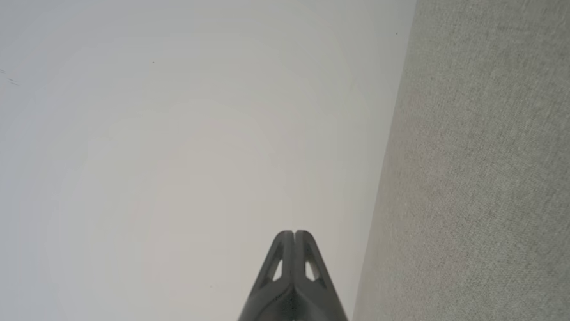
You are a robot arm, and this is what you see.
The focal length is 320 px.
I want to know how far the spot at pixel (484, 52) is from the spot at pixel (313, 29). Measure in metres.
0.381 m
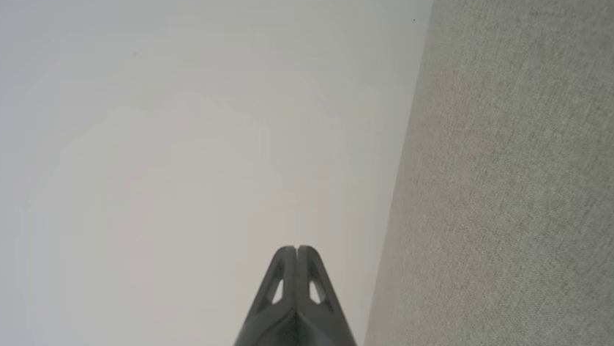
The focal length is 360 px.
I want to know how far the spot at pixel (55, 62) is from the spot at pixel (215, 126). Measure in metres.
0.255 m
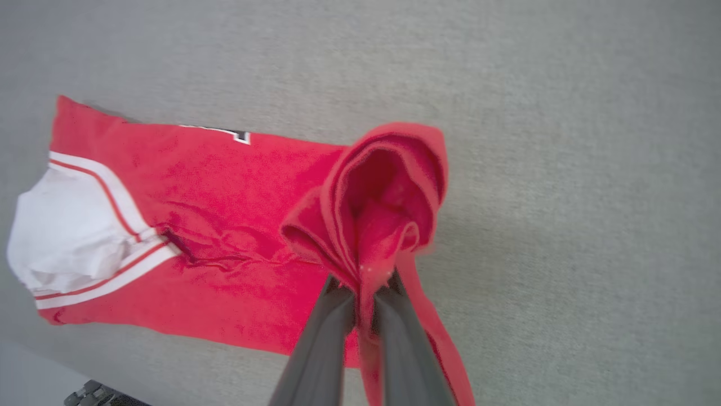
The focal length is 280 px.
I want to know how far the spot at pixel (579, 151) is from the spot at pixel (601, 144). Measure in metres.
0.015 m
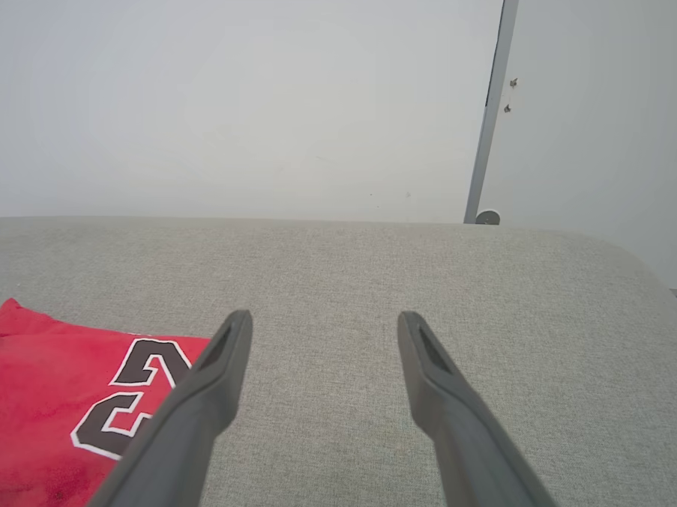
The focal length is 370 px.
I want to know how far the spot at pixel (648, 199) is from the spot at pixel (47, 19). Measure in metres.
1.009 m
